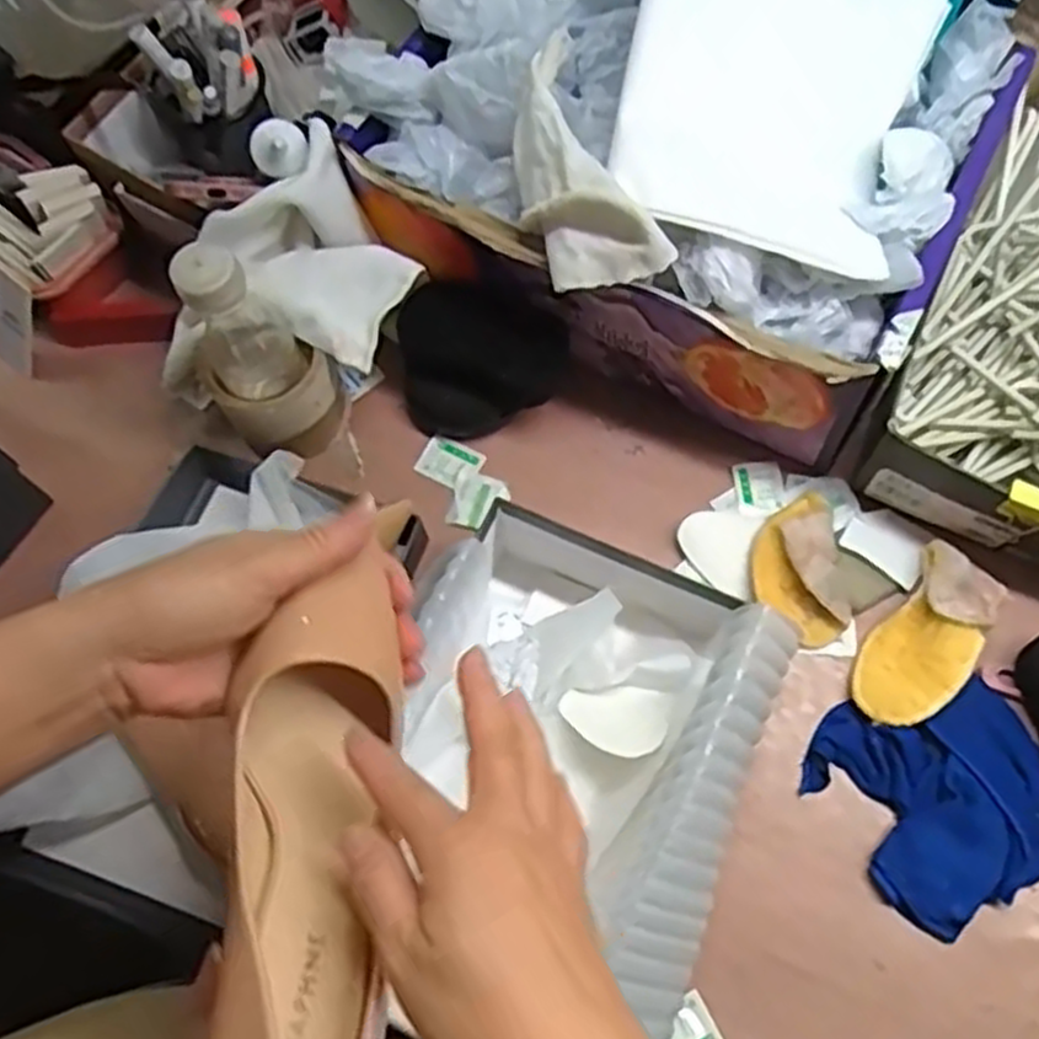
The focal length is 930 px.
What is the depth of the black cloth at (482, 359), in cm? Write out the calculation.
Opposite edges: (400, 355), (570, 355)
Real span ≈ 13.0 cm
Apparent span = 570 − 400 = 170 px
Distance = focal length × real span ÷ apparent span = 930 × 13.0 ÷ 170 = 71.1 cm
